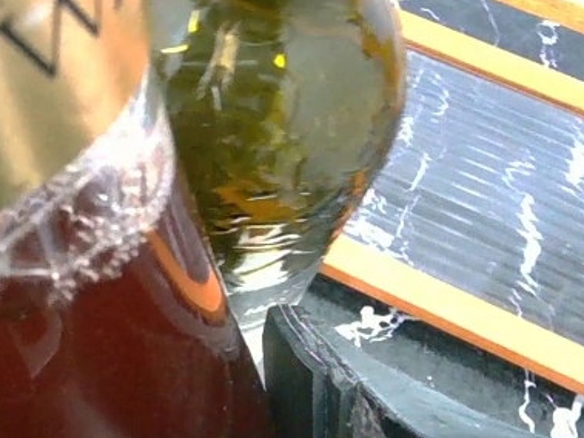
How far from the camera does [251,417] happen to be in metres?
0.108

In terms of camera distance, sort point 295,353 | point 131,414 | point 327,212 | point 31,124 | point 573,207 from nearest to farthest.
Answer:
point 31,124 → point 131,414 → point 295,353 → point 327,212 → point 573,207

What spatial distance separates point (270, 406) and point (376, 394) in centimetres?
3.4

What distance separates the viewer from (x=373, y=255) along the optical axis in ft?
1.108

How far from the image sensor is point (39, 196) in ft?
0.187

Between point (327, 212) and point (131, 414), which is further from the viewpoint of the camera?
point (327, 212)

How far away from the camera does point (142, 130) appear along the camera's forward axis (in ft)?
0.221

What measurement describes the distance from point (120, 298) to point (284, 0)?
69mm

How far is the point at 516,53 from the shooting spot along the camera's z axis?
0.462 metres

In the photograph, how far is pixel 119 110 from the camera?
0.063 meters

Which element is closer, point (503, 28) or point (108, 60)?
point (108, 60)

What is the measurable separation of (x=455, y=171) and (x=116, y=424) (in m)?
0.343

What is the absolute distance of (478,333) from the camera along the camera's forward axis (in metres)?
0.333

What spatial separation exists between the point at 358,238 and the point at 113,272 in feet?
0.974

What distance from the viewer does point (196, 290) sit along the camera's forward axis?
0.084 m

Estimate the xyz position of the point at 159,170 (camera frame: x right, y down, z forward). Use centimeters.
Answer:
(-1.4, -0.5, 7.2)

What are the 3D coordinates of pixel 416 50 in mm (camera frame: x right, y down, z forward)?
(74, -104, 440)

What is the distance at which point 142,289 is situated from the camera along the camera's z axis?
7.2cm

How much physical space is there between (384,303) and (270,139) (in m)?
0.224

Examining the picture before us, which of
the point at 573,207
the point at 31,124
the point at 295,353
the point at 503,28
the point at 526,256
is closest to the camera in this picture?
the point at 31,124

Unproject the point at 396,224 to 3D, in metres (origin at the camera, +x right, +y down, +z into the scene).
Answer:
(0.053, 0.003, 0.371)

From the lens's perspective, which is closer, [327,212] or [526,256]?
[327,212]
